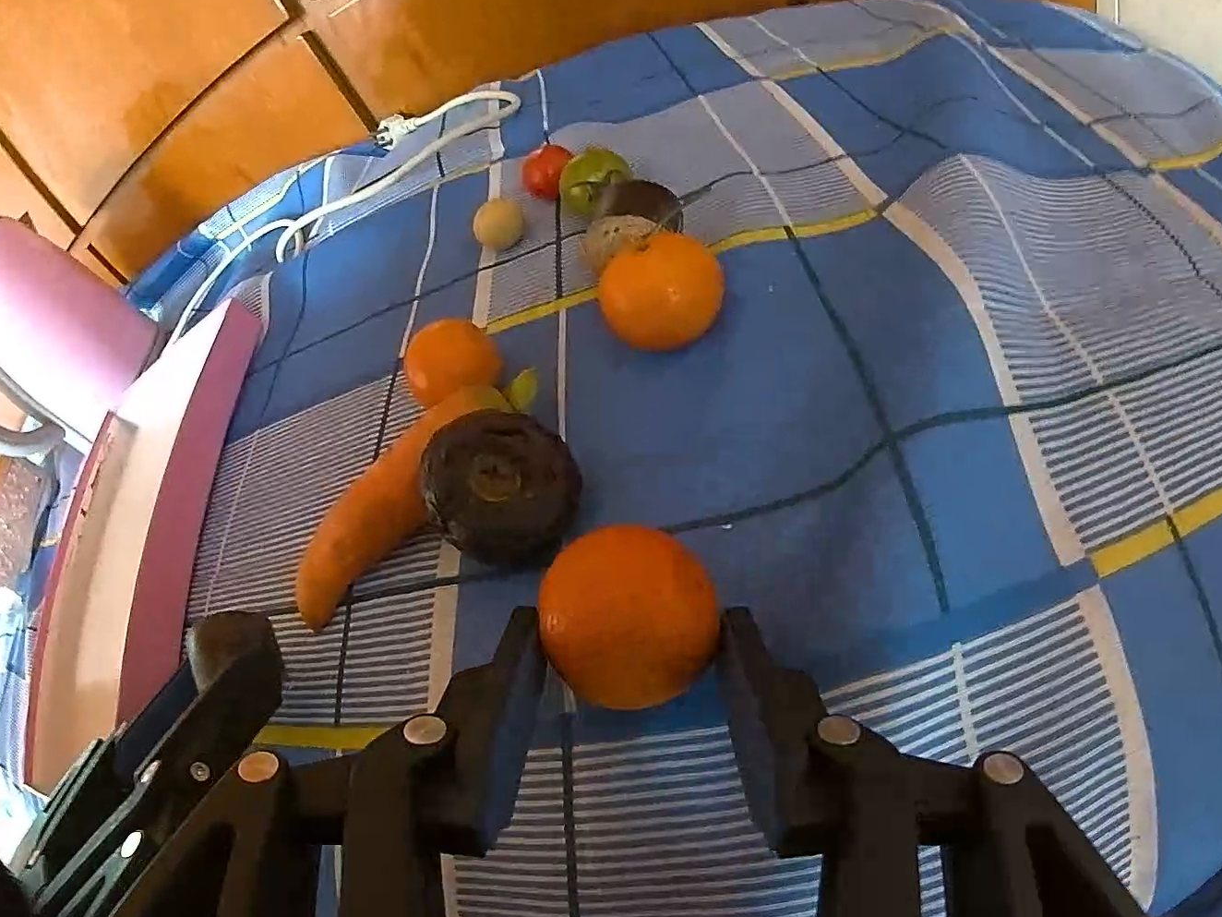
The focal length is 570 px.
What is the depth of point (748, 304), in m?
0.18
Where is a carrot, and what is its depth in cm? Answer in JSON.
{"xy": [377, 511], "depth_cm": 15.8}
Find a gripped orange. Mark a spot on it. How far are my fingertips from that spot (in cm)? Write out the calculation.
Where the fingertips would meet: pixel (634, 626), depth ≈ 12.9 cm
Gripped orange: pixel (628, 602), depth ≈ 10.3 cm
Forward = object depth − fingertip depth = 10.3 − 12.9 = -2.6 cm
Right of the fingertips ≈ -0.1 cm
Down from the fingertips ≈ -1.2 cm
Straight-line distance = √(forward² + right² + down²) = √((-2.6)² + (-0.1)² + (-1.2)²) = 2.9 cm
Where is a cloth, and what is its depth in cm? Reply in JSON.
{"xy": [1018, 431], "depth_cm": 12.2}
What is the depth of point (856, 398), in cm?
14.5
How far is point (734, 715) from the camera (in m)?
0.10
